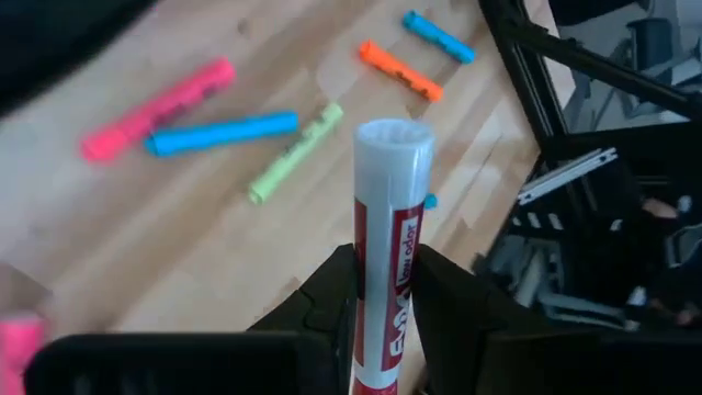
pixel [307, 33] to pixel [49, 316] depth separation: 10 centimeters.
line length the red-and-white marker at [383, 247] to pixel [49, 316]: 26 centimeters.
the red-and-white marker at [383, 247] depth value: 9 centimeters.
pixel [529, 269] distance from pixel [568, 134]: 180 centimeters.
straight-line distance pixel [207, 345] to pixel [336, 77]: 35 centimeters.
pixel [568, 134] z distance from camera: 58 centimeters.
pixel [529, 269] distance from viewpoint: 215 centimeters.
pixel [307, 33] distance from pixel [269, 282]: 23 centimeters.
